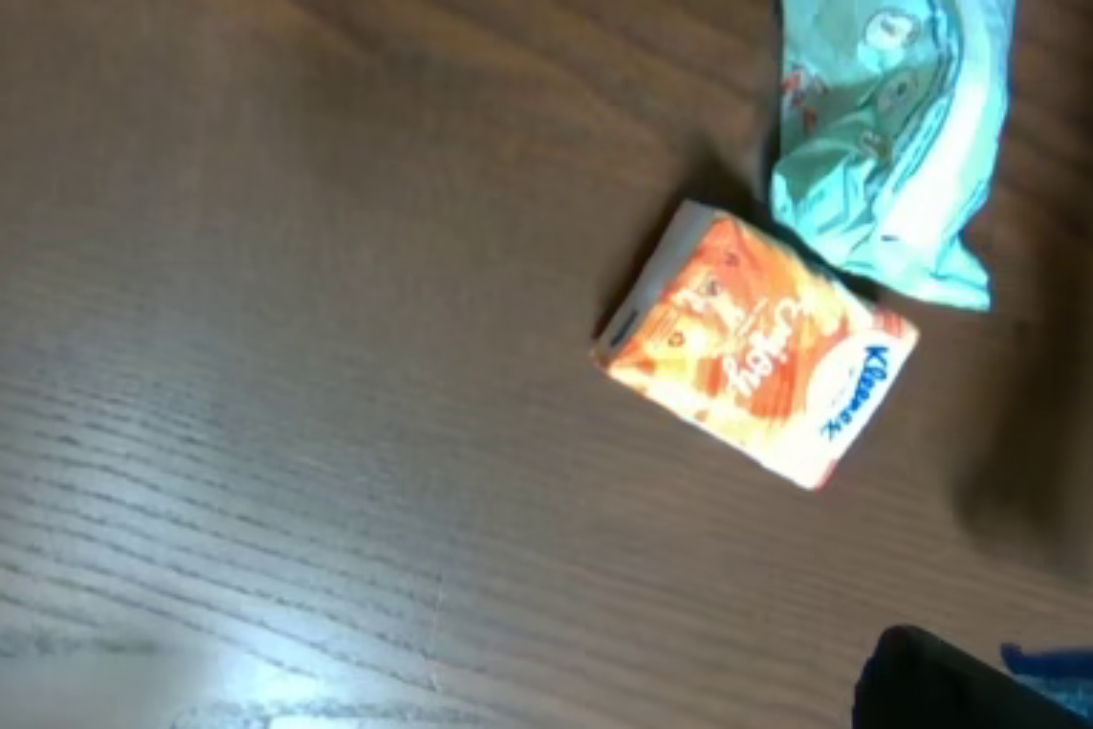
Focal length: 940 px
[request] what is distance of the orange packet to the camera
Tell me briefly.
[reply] Its depth is about 0.247 meters.
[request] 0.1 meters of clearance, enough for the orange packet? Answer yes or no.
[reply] yes
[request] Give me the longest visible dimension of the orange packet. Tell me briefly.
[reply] around 0.073 meters
